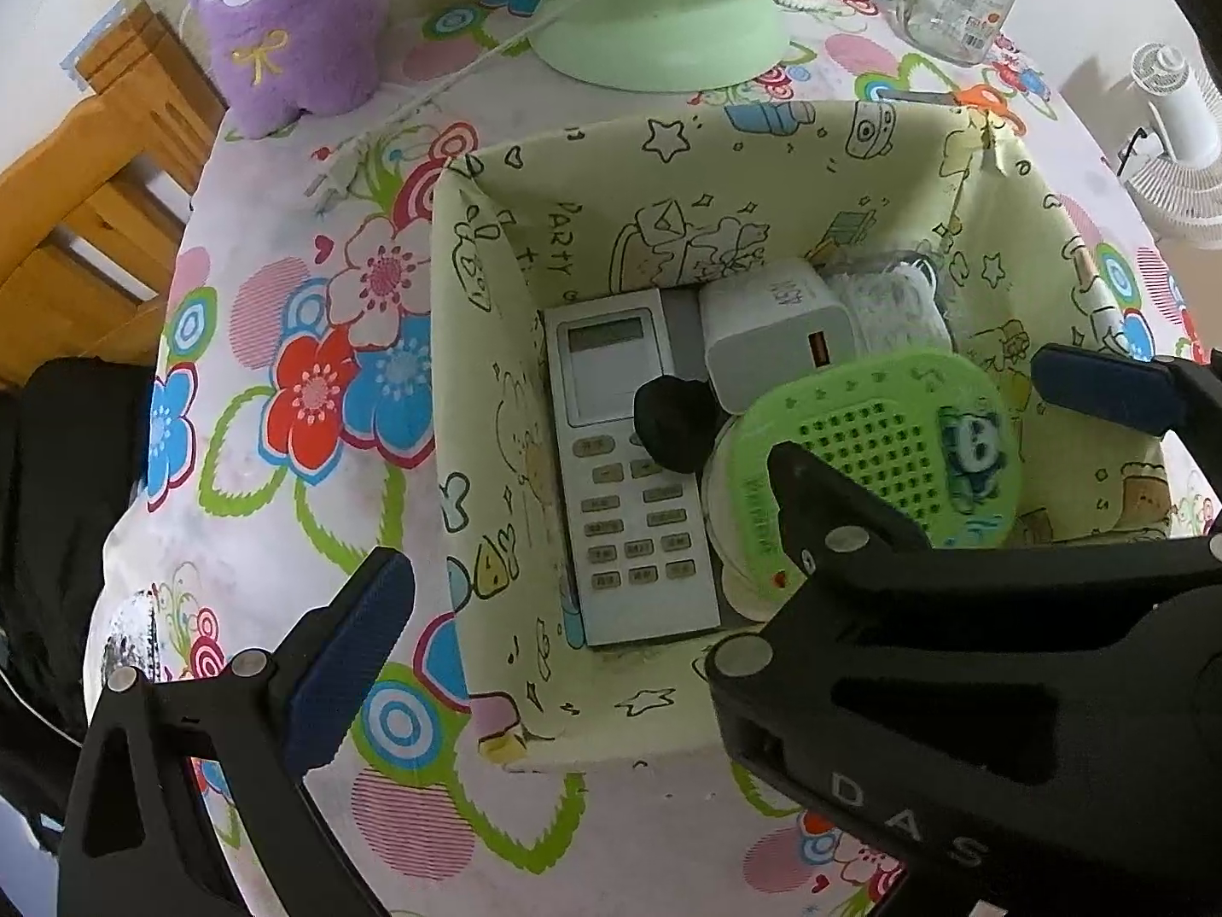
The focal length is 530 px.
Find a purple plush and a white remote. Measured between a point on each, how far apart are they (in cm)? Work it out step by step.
Purple plush: pixel (291, 17), depth: about 19.7 cm
White remote: pixel (637, 533), depth: about 16.3 cm
Difference in the image plane: about 33.6 cm
Depth difference = 19.7 - 16.3 = 3.4 cm
Distance = sqrt(difference in the image plane^2 + depth difference^2) = sqrt(33.6^2 + 3.4^2) = 33.8 cm
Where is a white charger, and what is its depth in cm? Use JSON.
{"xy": [775, 321], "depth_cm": 14.7}
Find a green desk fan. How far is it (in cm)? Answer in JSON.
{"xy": [661, 20], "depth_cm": 25.5}
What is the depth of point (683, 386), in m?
0.165
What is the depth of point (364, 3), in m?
0.223
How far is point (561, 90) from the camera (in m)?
0.266
